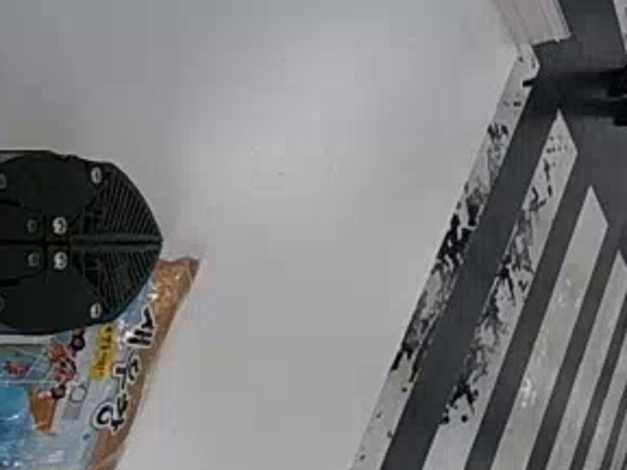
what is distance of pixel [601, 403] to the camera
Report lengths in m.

Pixel [601, 403] sits about 3.899m away.

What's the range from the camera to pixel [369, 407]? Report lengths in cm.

39.6cm, roughly.

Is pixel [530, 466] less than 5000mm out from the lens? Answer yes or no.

Yes

